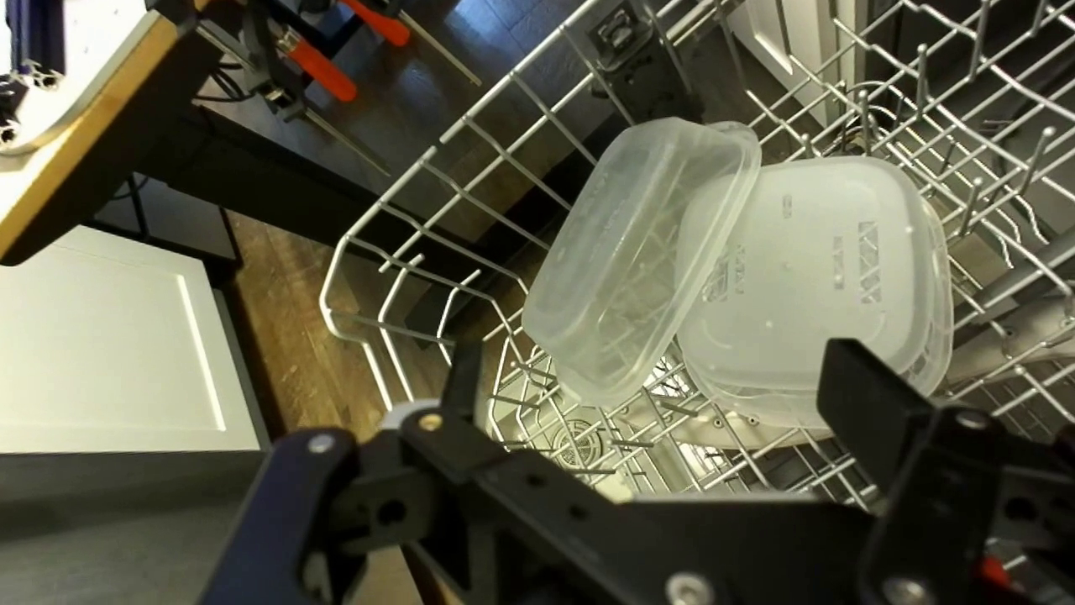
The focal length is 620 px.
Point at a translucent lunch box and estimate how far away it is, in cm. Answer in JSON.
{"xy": [621, 261], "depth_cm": 40.1}
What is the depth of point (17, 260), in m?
0.565
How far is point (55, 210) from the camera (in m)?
0.546
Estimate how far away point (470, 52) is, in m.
1.499
